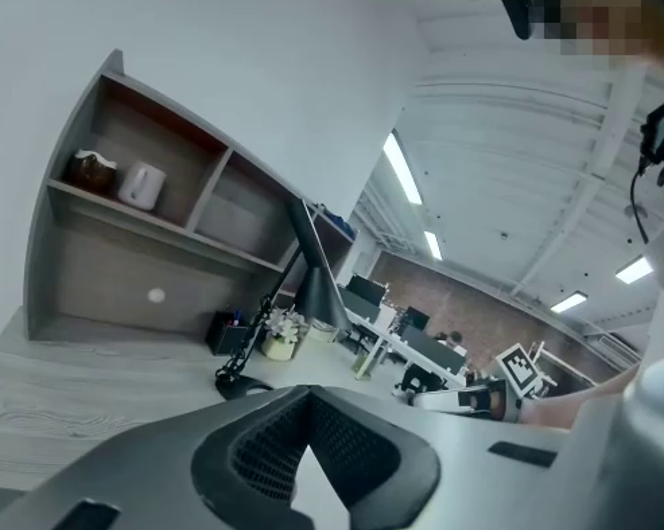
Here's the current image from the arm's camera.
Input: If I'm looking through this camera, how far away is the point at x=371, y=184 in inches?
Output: 135.2 in
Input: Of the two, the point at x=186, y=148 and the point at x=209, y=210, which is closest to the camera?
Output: The point at x=186, y=148
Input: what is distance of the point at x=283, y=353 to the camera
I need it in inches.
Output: 29.0 in
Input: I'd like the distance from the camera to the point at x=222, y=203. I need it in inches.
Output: 21.5 in
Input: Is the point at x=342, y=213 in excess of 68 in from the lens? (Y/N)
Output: N
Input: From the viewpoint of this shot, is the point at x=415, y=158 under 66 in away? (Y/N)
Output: N
